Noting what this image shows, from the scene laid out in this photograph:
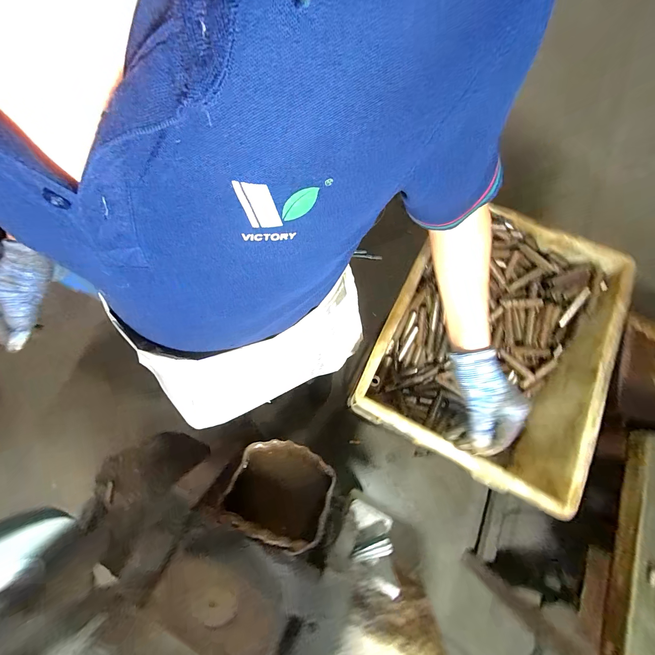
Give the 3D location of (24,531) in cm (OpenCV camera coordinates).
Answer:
(-32.0, 21.5, 30.9)

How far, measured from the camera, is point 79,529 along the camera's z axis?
0.399 m

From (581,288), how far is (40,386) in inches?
85.46

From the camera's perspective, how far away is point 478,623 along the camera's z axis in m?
1.003

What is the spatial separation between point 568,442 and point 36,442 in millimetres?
1936

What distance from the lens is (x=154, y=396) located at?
3.926 feet

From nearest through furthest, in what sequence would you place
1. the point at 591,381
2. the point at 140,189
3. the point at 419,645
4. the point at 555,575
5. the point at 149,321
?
the point at 140,189, the point at 149,321, the point at 591,381, the point at 419,645, the point at 555,575

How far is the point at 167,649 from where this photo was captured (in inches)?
11.35

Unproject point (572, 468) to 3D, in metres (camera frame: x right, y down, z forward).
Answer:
(0.357, 0.205, 0.425)

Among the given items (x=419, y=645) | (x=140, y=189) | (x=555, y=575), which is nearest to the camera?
(x=140, y=189)

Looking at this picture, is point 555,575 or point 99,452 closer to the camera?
point 555,575

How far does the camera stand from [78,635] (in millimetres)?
258

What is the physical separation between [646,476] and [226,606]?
858mm

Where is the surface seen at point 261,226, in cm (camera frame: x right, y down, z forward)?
(-4.0, -6.1, 17.7)

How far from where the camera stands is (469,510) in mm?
1131

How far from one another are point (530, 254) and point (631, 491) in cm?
58.3

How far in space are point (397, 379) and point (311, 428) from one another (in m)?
0.679

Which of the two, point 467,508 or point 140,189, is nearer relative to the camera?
point 140,189

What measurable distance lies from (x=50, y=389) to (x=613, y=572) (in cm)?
218.4

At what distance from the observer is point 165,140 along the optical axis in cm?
12.9

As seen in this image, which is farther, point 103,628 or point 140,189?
point 103,628

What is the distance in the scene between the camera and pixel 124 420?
107.8 centimetres

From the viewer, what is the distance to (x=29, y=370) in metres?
1.493
